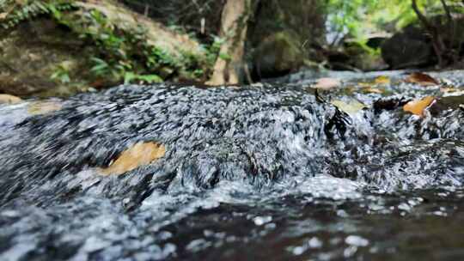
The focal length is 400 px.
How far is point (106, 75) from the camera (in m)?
3.214
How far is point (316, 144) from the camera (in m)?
1.784
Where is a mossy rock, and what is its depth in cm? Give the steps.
Position in the image: (278, 55)
Edge pixels: (255, 69), (298, 43)
Apparent size = sqrt((298 - 255)^2 + (69 - 43)^2) = 50 px
Actual size ≈ 60.0 cm
Distance = focal length * actual size / apparent size = 400 * 60.0 / 50 = 480.0 cm
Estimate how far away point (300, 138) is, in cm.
179.3
